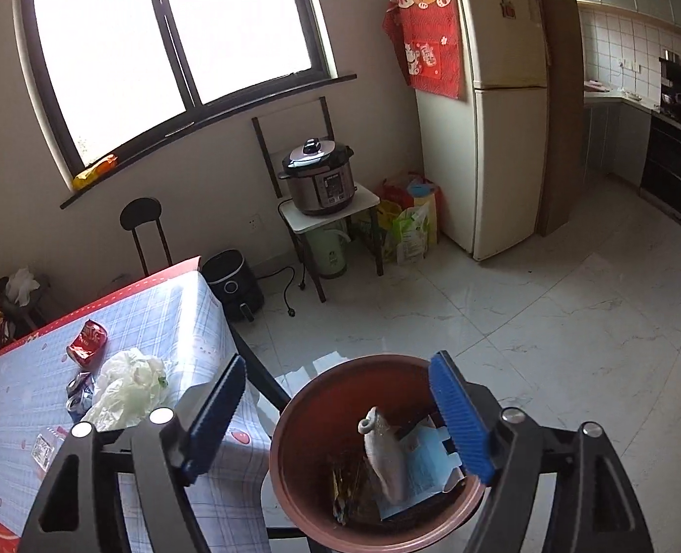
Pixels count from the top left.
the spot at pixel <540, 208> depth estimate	4.6 ft
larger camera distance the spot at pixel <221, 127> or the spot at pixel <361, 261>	the spot at pixel <361, 261>
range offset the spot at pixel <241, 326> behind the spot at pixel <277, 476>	3.8 ft
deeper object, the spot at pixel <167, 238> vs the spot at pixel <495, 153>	the spot at pixel <167, 238>
